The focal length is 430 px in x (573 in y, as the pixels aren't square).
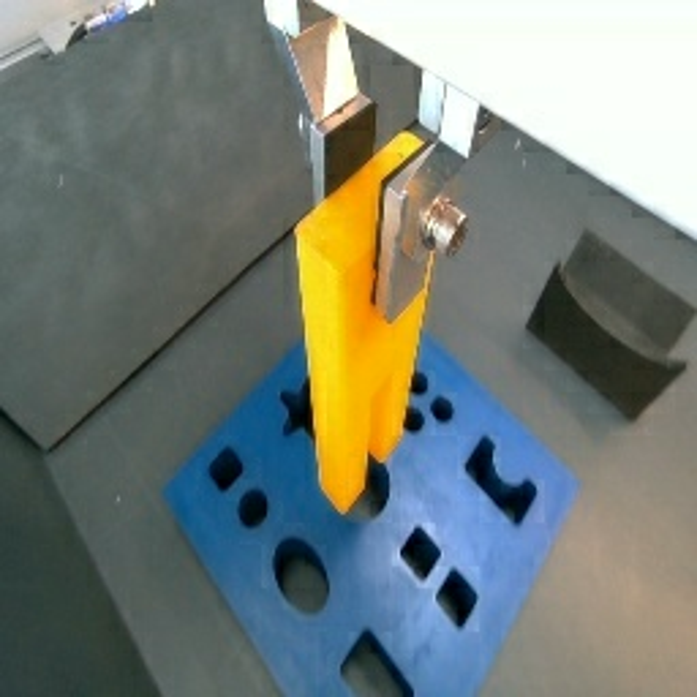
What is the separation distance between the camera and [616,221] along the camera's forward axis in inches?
20.12

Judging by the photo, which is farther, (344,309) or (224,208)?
(224,208)

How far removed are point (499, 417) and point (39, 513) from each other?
0.37 meters

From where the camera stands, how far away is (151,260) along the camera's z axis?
41.3 centimetres

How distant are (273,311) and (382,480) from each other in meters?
0.18

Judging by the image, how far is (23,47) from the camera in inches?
26.89

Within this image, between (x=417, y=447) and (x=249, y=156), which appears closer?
(x=417, y=447)

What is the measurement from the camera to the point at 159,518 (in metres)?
0.36

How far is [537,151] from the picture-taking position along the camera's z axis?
565 mm

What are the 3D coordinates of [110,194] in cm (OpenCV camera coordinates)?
(-21.1, -10.8, 38.8)

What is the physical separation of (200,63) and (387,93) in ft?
0.79

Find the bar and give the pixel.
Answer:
(358, 328)

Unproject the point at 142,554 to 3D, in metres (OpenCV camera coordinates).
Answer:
(-0.163, 0.126, 0.350)

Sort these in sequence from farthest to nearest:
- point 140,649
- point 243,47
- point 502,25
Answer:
point 243,47 → point 140,649 → point 502,25

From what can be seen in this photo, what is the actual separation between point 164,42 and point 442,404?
359mm

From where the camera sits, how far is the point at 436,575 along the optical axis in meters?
0.30

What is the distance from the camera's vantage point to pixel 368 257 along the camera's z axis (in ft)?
0.43

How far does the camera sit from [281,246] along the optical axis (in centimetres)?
49.0
